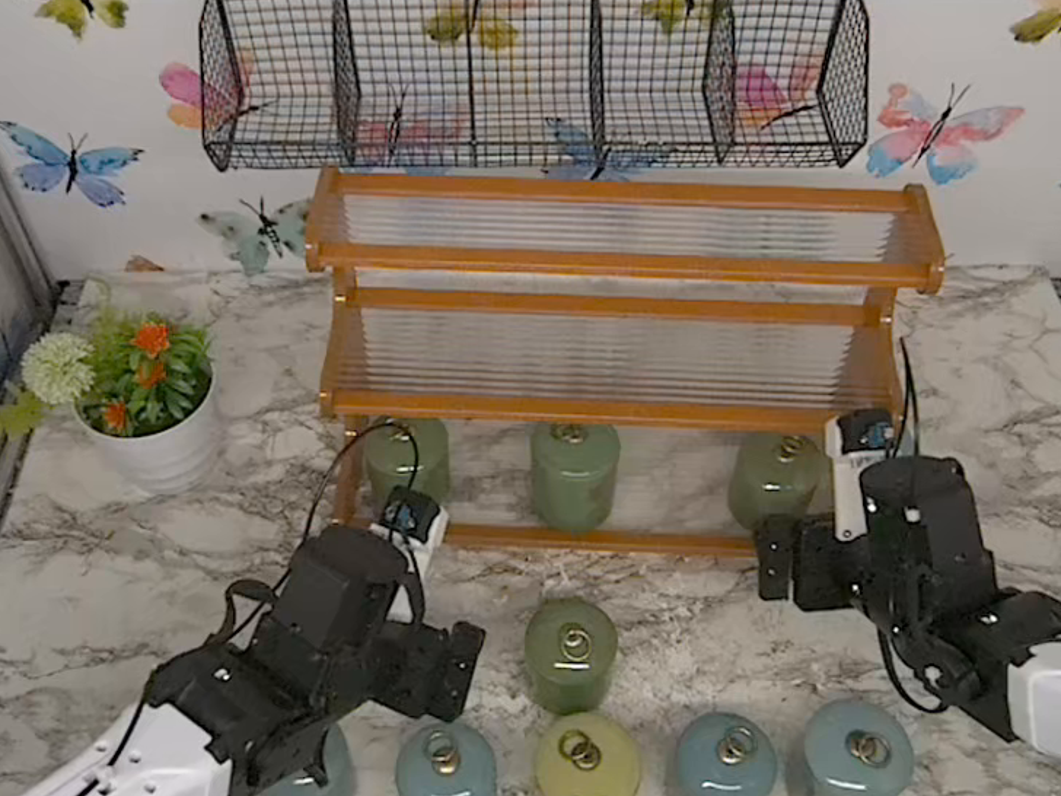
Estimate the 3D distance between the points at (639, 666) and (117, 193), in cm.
73.2
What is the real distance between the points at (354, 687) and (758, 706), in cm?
40.6
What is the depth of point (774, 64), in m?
1.010
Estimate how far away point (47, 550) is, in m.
1.023
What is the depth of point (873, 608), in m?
0.737
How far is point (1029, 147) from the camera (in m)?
1.128
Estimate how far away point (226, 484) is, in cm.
107.5
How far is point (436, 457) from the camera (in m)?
0.989
